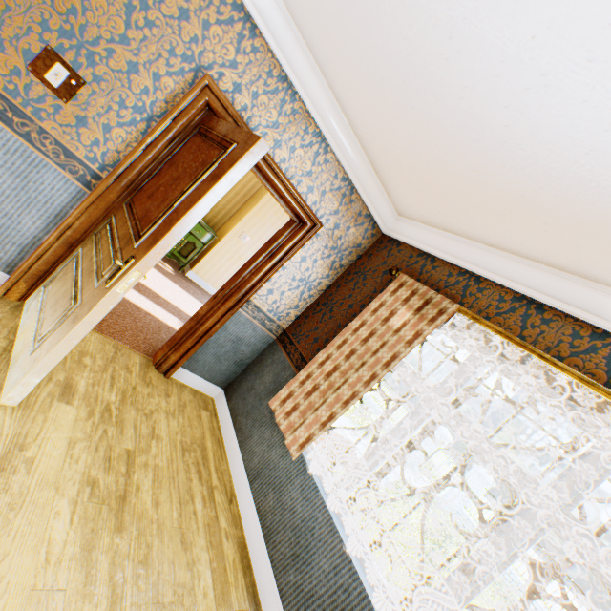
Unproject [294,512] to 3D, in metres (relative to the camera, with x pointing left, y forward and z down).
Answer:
(0.09, 2.45, 1.66)

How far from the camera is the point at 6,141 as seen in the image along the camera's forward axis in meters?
2.14

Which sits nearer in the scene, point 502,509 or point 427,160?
point 502,509

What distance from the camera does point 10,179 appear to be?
224 cm

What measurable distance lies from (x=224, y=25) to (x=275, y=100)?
60 centimetres

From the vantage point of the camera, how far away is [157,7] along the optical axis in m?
2.14

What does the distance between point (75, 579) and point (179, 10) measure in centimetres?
354

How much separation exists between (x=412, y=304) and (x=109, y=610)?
9.15 ft

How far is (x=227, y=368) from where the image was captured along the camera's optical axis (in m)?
3.80

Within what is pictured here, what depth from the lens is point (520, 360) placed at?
2117mm

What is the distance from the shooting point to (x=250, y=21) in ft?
7.80

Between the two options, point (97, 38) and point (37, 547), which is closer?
point (37, 547)

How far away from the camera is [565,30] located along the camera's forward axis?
3.80 ft

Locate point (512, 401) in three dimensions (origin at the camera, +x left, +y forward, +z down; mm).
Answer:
(-1583, 2340, 735)

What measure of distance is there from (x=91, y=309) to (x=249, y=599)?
226 cm

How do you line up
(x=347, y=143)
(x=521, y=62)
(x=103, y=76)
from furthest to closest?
(x=347, y=143), (x=103, y=76), (x=521, y=62)

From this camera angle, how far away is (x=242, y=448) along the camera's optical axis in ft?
10.4

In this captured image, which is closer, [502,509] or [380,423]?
[502,509]

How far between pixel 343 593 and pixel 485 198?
2841 millimetres

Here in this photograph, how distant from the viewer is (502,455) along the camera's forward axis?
1982 millimetres

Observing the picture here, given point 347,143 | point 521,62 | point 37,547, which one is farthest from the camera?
point 347,143

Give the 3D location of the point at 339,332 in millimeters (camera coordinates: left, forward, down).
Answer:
(-364, 3281, 292)

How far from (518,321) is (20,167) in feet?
12.6
